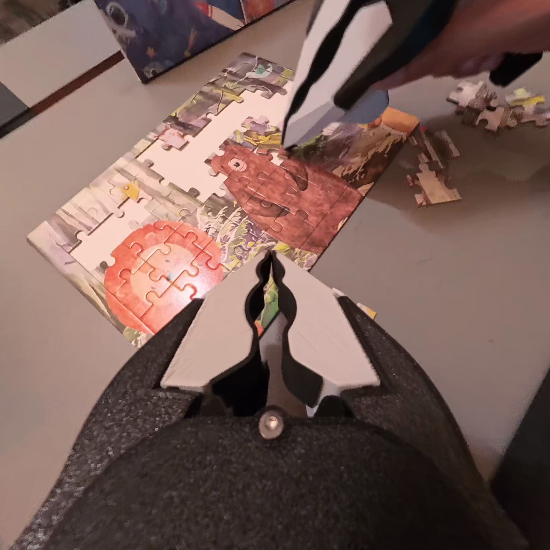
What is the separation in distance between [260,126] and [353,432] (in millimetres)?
255

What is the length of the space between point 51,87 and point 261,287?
38.9cm

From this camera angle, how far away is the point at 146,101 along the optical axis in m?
0.25

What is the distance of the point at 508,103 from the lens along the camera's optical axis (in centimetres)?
21.3

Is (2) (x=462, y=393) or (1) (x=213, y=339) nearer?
(1) (x=213, y=339)

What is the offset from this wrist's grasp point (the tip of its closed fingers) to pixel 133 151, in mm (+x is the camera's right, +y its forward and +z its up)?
(-141, 76, 108)

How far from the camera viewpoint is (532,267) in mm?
161

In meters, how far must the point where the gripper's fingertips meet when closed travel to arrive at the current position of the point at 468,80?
0.27

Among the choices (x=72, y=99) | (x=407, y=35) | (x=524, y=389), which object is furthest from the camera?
(x=72, y=99)

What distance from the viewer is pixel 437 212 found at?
0.596 ft

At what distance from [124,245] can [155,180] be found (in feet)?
0.22

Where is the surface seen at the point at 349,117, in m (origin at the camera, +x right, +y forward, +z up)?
(0.054, 0.169, 0.115)

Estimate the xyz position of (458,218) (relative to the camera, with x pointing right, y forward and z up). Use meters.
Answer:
(0.142, 0.178, 0.044)

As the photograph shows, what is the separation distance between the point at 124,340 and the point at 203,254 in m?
0.08

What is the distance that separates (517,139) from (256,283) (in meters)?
0.27

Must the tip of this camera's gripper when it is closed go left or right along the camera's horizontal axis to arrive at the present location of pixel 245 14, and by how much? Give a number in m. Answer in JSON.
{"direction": "left", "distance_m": 0.036}

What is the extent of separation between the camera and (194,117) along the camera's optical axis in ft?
0.78

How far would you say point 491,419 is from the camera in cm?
13.4

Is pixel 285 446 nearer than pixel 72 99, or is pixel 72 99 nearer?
pixel 285 446

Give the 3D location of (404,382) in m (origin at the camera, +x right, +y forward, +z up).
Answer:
(0.036, 0.064, -0.030)

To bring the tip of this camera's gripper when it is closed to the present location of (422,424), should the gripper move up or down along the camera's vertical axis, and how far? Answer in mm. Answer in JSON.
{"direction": "down", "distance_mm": 50}

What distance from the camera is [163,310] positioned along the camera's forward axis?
0.560 ft

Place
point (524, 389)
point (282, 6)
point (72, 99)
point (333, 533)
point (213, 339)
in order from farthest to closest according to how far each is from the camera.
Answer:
point (282, 6)
point (72, 99)
point (524, 389)
point (213, 339)
point (333, 533)

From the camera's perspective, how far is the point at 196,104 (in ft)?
0.80

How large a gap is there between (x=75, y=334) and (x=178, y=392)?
161mm

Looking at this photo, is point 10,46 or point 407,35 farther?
point 10,46

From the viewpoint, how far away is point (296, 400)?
0.474ft
